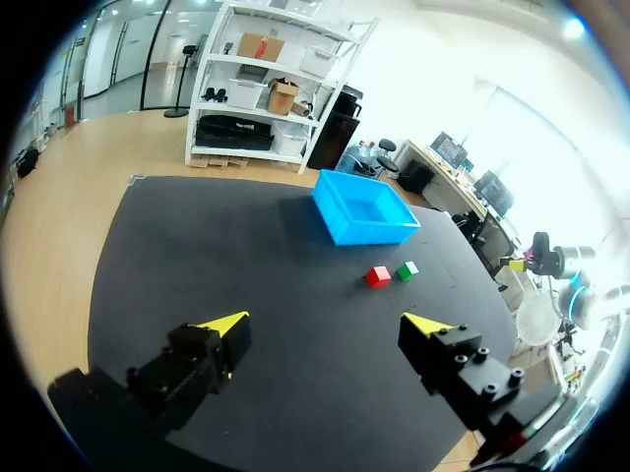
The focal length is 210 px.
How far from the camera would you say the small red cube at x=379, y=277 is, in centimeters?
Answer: 35.6 centimeters, roughly.
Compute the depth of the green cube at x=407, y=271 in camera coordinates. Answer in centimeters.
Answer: Looks like 41.2 centimeters.
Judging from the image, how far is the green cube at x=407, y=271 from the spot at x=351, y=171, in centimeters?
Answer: My estimate is 199.3 centimeters.
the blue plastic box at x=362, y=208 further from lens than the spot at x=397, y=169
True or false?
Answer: False.
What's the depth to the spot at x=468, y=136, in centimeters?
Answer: I'd say 252.1 centimeters.
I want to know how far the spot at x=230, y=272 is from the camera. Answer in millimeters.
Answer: I'd estimate 275 millimeters.
